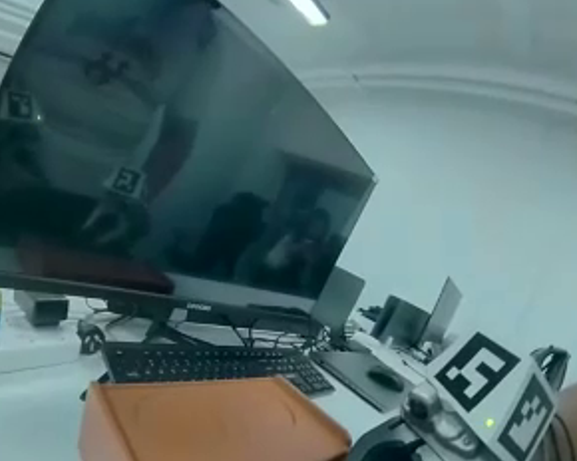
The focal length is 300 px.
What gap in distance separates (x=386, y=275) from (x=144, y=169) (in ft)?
8.06

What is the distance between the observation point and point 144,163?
334 mm

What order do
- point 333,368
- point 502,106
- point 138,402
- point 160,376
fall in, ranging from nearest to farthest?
1. point 138,402
2. point 160,376
3. point 333,368
4. point 502,106

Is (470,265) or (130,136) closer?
(130,136)

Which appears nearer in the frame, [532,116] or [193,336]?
[193,336]

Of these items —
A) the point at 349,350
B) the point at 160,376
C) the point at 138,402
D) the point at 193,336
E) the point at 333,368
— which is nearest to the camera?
the point at 138,402

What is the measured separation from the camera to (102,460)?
160mm

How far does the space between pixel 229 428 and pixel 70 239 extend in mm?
262

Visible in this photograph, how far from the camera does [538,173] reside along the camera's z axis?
6.822ft

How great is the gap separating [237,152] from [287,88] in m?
0.12

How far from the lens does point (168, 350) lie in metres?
0.39

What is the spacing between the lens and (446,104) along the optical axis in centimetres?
276.0

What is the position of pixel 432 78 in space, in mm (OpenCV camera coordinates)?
(1225, -1398, 2568)

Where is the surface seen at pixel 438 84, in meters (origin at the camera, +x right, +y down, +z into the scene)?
(1.267, -1.338, 2.543)

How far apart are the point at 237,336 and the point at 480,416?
22.67 inches

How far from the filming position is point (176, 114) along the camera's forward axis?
0.34 meters

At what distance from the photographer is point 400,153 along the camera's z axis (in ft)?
9.40

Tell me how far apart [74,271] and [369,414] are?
59.7 cm

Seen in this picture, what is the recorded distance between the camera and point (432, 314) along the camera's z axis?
1433mm

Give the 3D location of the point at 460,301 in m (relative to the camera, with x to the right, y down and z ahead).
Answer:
(1.207, 0.429, 1.906)

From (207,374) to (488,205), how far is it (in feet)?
8.36

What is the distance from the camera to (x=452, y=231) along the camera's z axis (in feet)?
7.65

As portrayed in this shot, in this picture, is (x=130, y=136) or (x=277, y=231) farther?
(x=277, y=231)
